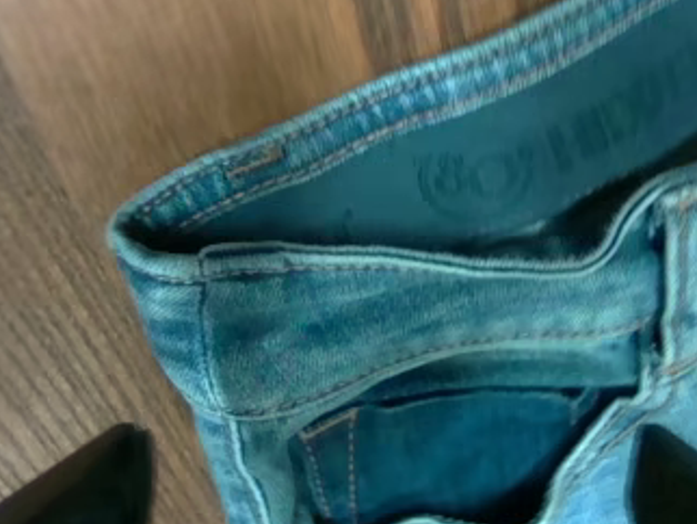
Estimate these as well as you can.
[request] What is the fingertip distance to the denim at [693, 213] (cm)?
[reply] 8.3 centimetres
